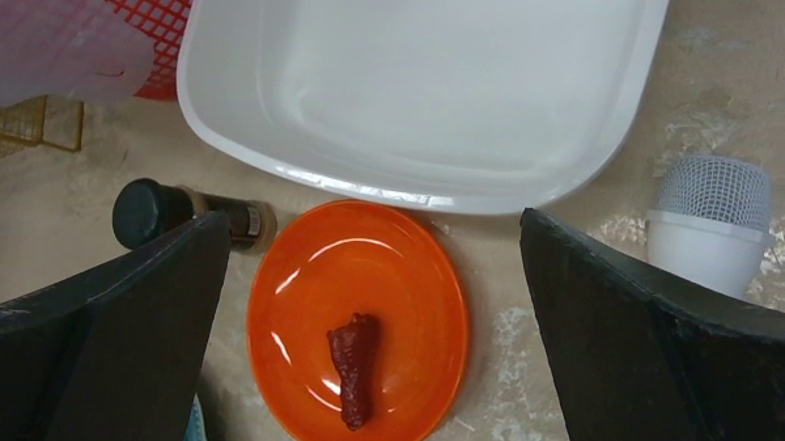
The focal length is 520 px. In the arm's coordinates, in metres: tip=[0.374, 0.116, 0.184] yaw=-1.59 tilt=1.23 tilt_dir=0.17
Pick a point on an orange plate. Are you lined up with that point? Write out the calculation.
Orange plate: pixel (349, 257)
Spot straight below the gripper: (510, 270)
Gap right in the image ≈ -0.098 m
Gap up in the image ≈ 0.012 m
Image right, in the arm's axes = (cos(yaw), sin(yaw)) = (cos(-1.59), sin(-1.59)) = (-0.019, -1.000)
Image up, in the arm's axes = (-sin(yaw), cos(yaw)) = (1.000, -0.019)
Move = gap right * image right + gap up * image up = -0.098 * (-0.019, -1.000) + 0.012 * (1.000, -0.019) = (0.014, 0.098) m
Target = tip + move = (0.374, 0.116) + (0.014, 0.098) = (0.388, 0.214) m
Length of the move = sqrt(0.014^2 + 0.098^2) = 0.099 m
Lined up (within 0.02 m)? 0.099 >= 0.02, so no
